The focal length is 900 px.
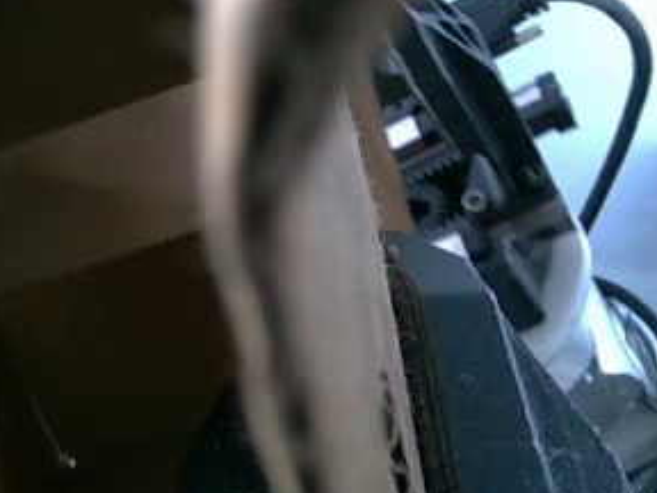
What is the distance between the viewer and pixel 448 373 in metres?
0.071

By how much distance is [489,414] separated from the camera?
0.225ft

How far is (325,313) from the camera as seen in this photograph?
5.7 centimetres

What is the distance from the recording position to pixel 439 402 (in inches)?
2.73

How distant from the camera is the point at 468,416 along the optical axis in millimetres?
68

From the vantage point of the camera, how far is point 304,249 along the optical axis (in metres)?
0.055

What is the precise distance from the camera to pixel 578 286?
0.255m

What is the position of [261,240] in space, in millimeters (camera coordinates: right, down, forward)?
(-4, 0, 52)

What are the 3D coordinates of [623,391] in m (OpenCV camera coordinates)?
(0.091, 0.044, 0.287)

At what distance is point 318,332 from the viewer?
56 millimetres

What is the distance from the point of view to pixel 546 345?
25.6 cm

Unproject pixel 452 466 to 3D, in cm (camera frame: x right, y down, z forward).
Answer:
(0.9, 1.6, 6.6)
